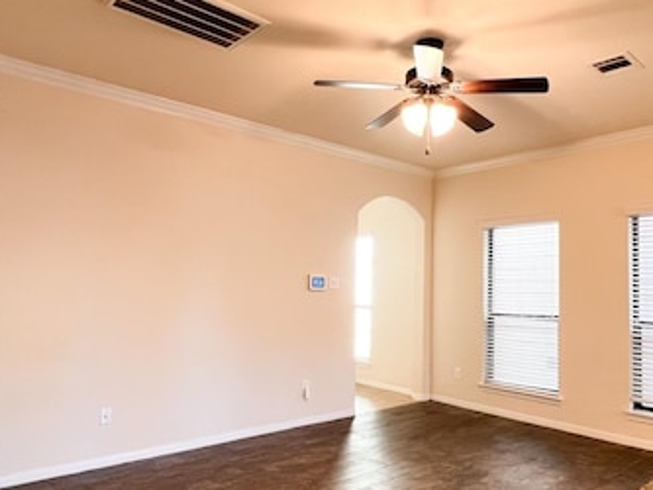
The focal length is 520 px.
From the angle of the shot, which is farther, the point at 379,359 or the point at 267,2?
the point at 379,359

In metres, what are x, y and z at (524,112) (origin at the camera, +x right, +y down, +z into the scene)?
(1.65, -1.08, 4.14)

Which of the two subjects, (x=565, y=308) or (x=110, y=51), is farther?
(x=565, y=308)

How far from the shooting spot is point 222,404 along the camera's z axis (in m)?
4.59

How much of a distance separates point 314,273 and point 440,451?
6.69 ft

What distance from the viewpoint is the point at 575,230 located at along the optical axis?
4802 millimetres

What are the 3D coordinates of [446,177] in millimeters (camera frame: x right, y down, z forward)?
(1483, -809, 6192)

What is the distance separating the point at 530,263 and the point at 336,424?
8.50ft

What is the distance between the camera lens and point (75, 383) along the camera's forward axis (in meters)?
3.92

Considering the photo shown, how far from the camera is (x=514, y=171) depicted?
540 centimetres

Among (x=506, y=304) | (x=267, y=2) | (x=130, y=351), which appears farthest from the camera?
(x=506, y=304)

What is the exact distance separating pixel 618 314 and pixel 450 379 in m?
2.17

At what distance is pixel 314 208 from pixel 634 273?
305cm

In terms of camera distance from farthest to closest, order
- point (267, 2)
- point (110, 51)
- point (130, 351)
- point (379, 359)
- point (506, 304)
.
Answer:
point (379, 359) > point (506, 304) > point (130, 351) > point (110, 51) > point (267, 2)

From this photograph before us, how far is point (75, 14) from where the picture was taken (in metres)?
3.08

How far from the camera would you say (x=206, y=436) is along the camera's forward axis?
4.49 meters

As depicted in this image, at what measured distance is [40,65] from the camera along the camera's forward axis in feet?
12.5

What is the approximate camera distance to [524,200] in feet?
17.3

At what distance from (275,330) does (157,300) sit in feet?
3.66

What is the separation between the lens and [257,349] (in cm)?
481

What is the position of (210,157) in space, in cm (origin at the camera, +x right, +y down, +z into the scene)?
(-96, -74, 462)

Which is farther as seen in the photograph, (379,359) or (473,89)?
(379,359)

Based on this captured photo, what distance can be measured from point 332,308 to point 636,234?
295 centimetres
